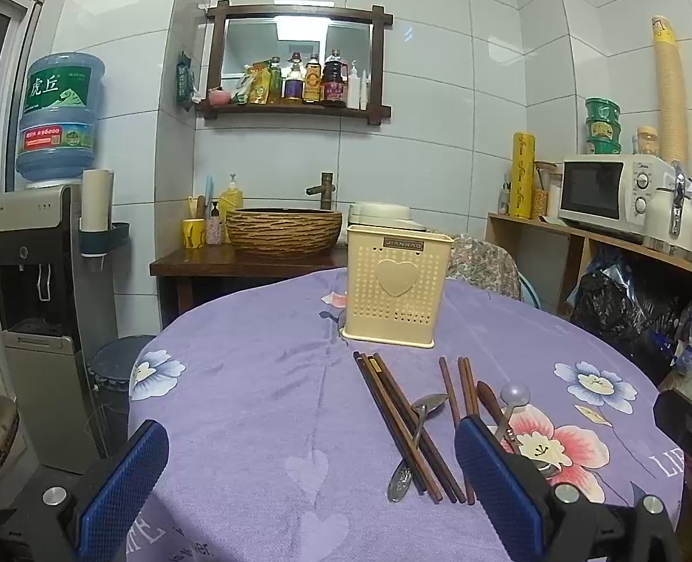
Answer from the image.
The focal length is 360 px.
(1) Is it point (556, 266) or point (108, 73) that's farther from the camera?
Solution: point (556, 266)
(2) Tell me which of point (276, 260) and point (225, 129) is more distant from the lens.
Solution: point (225, 129)
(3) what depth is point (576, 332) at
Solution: 584 mm
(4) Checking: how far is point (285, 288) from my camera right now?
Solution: 708 mm
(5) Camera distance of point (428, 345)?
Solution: 490 mm
